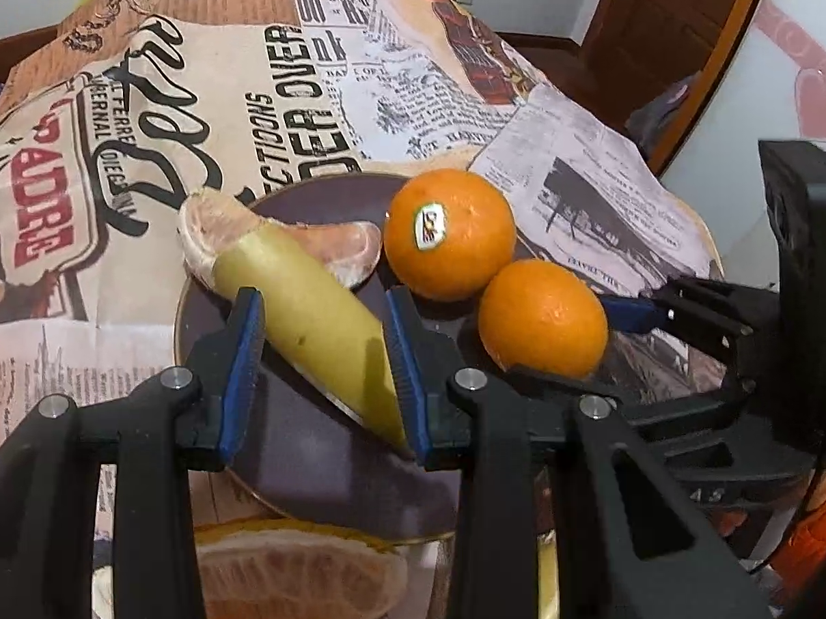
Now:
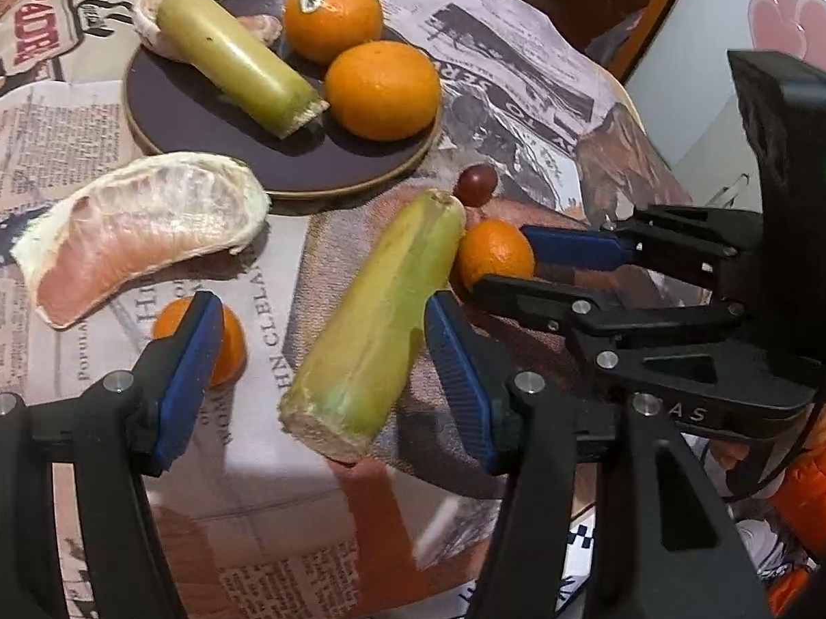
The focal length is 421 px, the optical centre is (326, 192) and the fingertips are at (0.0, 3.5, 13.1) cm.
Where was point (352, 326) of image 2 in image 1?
out of view
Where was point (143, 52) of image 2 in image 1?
[197, 286]
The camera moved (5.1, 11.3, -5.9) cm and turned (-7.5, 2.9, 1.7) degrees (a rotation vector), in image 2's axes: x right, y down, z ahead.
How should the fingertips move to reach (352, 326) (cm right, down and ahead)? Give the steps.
In image 1: out of view, so can't triangulate
Estimated depth ≈ 13.6 cm
Right of the camera ≈ 0.9 cm
Down from the camera ≈ 4.5 cm
From the fingertips = (right, down, depth) - fingertips = (0.9, 4.5, 13.6) - (0.0, 3.5, 13.1) = (0.9, 1.0, 0.5) cm
Is that point where the fingertips would close? maybe
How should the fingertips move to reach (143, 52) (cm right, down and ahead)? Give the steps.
In image 1: (197, 286)
Lens distortion: too large to triangulate
Estimated depth ≈ 24.4 cm
Right of the camera ≈ -11.9 cm
Down from the camera ≈ -9.1 cm
From the fingertips = (right, down, depth) - fingertips = (-11.9, -9.1, 24.4) - (0.0, 3.5, 13.1) = (-11.9, -12.6, 11.3) cm
Is that point where the fingertips would close? no
